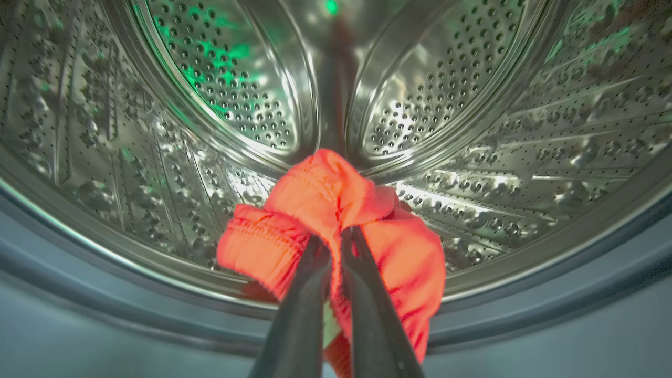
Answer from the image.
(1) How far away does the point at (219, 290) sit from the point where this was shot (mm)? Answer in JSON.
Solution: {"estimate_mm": 167}
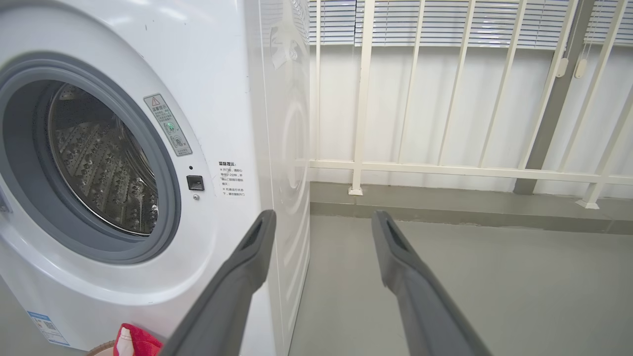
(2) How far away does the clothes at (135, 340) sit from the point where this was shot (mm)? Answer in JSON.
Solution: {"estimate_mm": 488}
